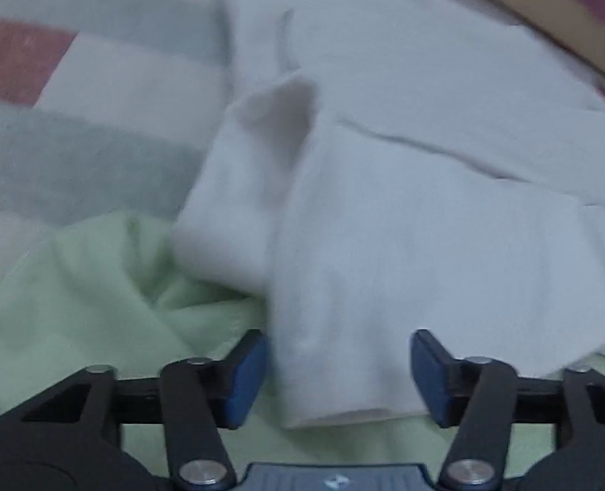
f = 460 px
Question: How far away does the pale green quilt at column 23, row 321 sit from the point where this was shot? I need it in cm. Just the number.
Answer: 15.7

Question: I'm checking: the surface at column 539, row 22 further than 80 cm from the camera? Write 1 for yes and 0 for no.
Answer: 0

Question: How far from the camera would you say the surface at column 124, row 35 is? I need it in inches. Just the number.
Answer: 10.3

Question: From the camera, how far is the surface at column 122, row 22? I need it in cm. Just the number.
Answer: 26.6

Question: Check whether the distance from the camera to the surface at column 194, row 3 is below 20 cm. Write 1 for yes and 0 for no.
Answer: 0

